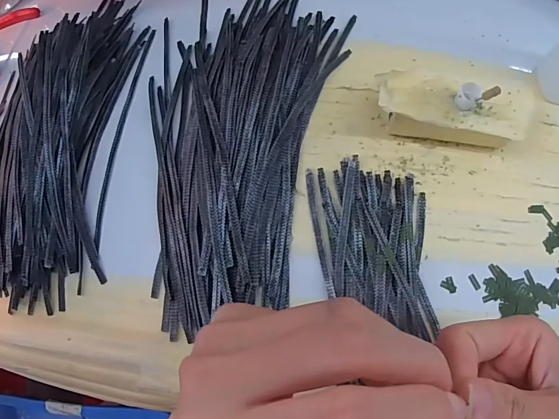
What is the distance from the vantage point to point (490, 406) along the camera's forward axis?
111 millimetres

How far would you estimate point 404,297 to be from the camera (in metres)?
0.226

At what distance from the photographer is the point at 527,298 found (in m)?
0.227

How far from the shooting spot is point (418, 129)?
26.2 cm

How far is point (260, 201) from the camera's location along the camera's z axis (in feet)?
0.813

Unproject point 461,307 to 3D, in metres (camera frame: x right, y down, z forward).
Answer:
(0.111, 0.060, 0.232)

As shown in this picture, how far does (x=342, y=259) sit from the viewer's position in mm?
242

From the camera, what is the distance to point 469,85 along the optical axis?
221mm

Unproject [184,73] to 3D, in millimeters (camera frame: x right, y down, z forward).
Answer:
(-76, -101, 294)

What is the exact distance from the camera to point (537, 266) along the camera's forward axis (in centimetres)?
23.1

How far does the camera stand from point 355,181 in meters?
0.251

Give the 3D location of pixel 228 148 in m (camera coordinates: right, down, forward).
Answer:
(-0.033, -0.038, 0.256)
